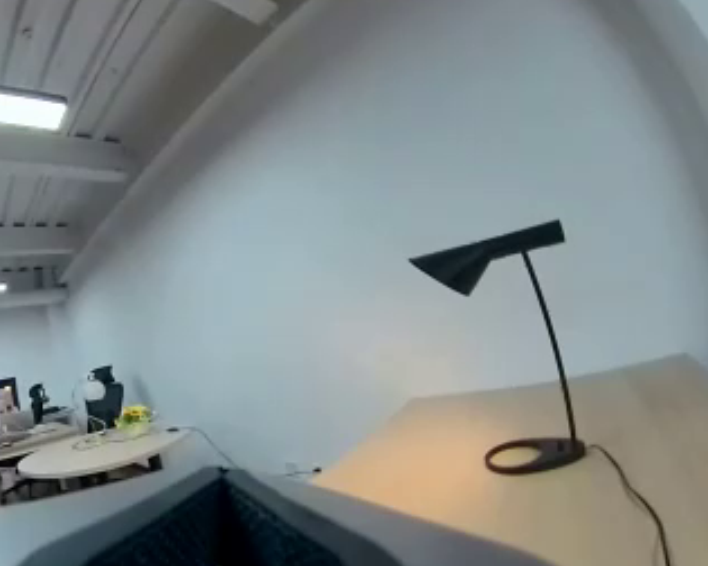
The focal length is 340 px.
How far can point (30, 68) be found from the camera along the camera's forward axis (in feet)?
4.707

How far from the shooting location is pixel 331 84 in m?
1.886

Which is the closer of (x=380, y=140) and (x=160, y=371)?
(x=380, y=140)

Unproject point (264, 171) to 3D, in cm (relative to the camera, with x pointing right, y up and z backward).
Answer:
(-56.7, 75.3, -217.1)

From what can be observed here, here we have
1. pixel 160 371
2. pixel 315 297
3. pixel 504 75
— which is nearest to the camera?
pixel 504 75

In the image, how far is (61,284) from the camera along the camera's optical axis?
181.68 inches

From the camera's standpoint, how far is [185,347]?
274.6 centimetres

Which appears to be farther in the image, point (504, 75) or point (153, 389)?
point (153, 389)

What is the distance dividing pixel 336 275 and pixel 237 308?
879 mm

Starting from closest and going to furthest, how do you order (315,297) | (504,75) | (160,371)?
(504,75)
(315,297)
(160,371)

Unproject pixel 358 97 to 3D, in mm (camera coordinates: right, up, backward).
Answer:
(71, 1019, -1823)

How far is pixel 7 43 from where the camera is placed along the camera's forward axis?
1.158m

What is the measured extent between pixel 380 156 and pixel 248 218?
1.013 m

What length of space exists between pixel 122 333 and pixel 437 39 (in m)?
4.090

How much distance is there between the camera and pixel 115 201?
3061 mm

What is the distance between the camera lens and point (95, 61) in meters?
1.749

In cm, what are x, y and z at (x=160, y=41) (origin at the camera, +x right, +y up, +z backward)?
(-125.7, 182.5, -191.9)

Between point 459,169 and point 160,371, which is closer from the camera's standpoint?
point 459,169

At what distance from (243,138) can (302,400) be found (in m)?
1.875

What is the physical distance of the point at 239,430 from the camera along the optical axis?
2.474 m

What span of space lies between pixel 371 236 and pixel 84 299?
4616 mm

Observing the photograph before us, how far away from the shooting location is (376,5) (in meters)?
1.684

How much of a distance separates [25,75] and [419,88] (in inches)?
102.95
